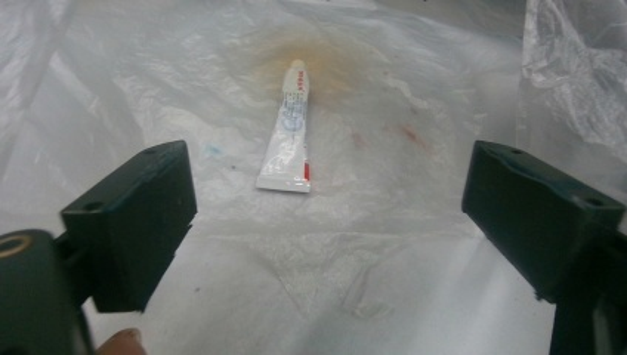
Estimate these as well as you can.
[INFO] pixel (x=355, y=342)/pixel (x=34, y=141) closer to camera: pixel (x=355, y=342)
[INFO] direct distance pixel (x=17, y=238)–pixel (x=355, y=342): 13.9 centimeters
[INFO] pixel (x=161, y=321) z-depth: 15.3 centimeters
[INFO] pixel (x=17, y=238) observed depth: 6.2 centimeters
[INFO] pixel (x=432, y=98) vs pixel (x=389, y=289) nearer: pixel (x=389, y=289)
[INFO] camera depth of pixel (x=407, y=296): 17.1 centimeters
